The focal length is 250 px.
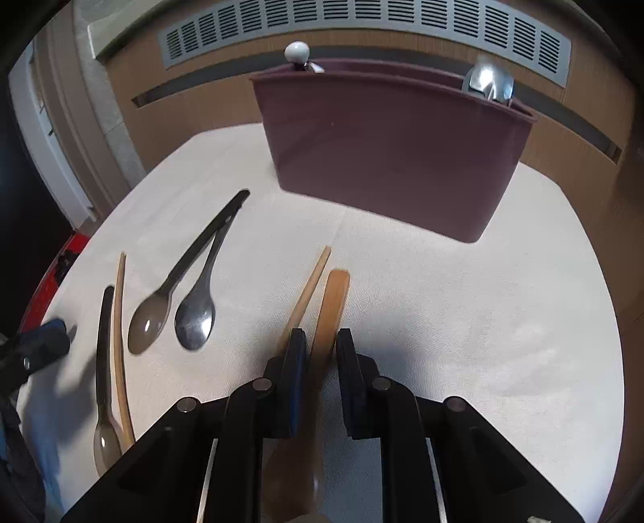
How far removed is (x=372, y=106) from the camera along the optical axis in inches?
4.50

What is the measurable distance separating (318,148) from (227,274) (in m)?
0.106

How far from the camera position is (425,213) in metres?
0.158

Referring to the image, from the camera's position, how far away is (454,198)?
137 mm

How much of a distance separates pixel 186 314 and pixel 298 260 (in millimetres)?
81

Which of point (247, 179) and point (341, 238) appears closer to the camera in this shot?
point (341, 238)

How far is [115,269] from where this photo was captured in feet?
0.567

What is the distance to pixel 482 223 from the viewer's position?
0.144m

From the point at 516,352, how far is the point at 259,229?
195 millimetres

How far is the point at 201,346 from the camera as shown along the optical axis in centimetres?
12.9

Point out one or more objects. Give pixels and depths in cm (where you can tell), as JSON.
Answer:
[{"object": "steel spoon", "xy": [195, 314], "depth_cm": 13.9}, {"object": "flat wooden spoon handle", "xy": [331, 305], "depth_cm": 13.8}, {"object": "shiny spoon bowl", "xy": [488, 82]}, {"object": "maroon caddy", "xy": [386, 160], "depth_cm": 14.1}, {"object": "white-knobbed utensil", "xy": [296, 52]}, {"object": "translucent spoon", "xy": [150, 317], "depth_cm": 13.8}]

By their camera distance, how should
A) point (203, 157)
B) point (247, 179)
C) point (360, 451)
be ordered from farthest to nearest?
1. point (203, 157)
2. point (247, 179)
3. point (360, 451)

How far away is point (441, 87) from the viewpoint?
87 millimetres

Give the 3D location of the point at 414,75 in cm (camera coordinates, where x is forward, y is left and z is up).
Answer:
(13.6, -7.3, 15.3)

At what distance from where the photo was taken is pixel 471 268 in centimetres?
14.6

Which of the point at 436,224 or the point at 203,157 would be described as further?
the point at 203,157

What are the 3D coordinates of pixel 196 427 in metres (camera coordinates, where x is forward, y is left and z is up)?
(0.054, 0.036, -0.044)

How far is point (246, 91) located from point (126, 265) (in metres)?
0.289
